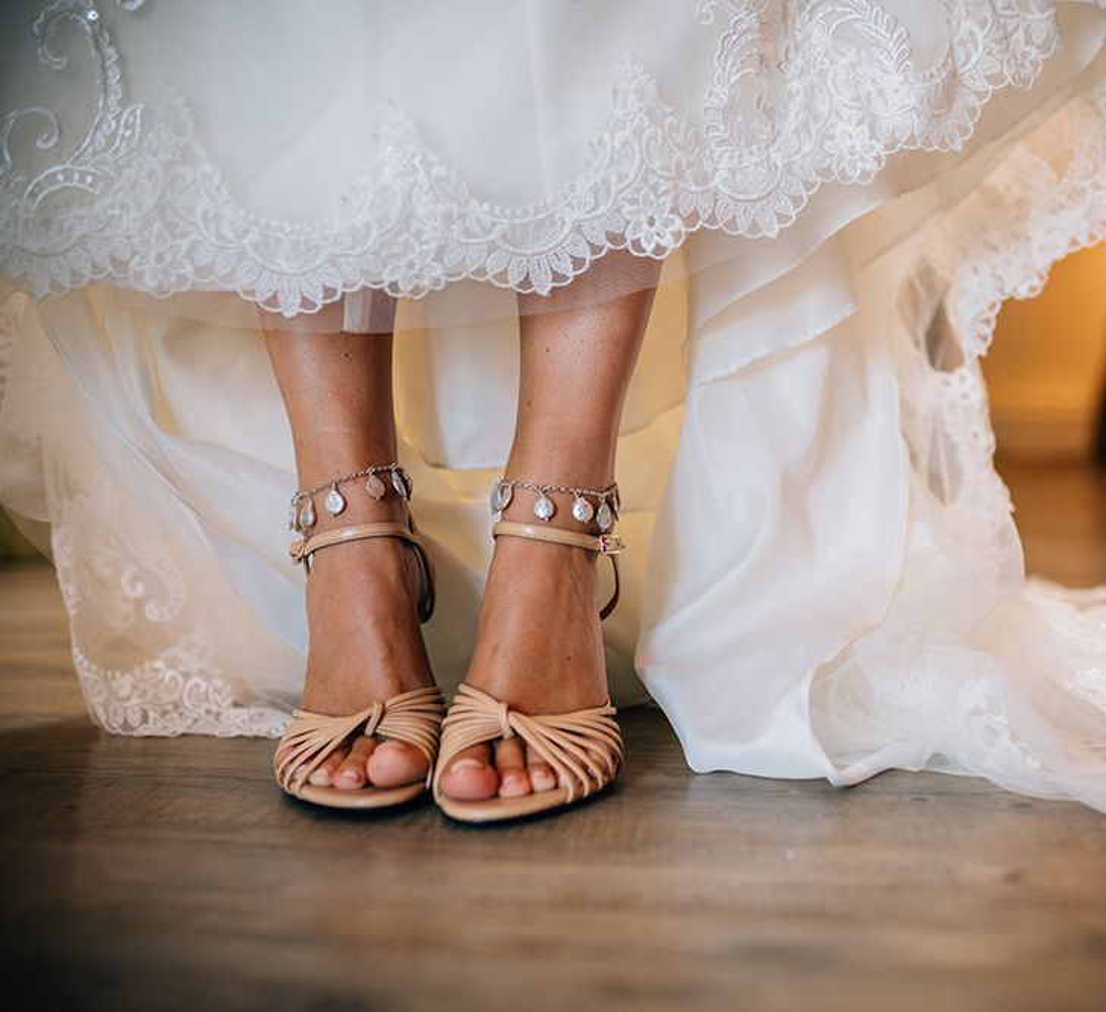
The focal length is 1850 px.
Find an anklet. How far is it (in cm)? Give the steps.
Location: (548, 507)
Edges: (492, 492), (621, 507)
Span in pixels = sqrt((621 - 492)^2 + (507 - 492)^2) = 130 px
True span ≈ 7.7 cm
Distance from the camera = focal length * true span / span in pixels = 1850 * 7.7 / 130 = 109.6 cm
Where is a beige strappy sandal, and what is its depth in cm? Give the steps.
Location: (545, 733)
Edges: (512, 818), (581, 533)
Span in pixels = sqrt((581 - 512)^2 + (818 - 533)^2) = 293 px
True span ≈ 16.3 cm
Distance from the camera = focal length * true span / span in pixels = 1850 * 16.3 / 293 = 102.9 cm
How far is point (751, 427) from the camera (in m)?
1.190
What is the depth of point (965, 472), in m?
1.318
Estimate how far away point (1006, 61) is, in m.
1.058
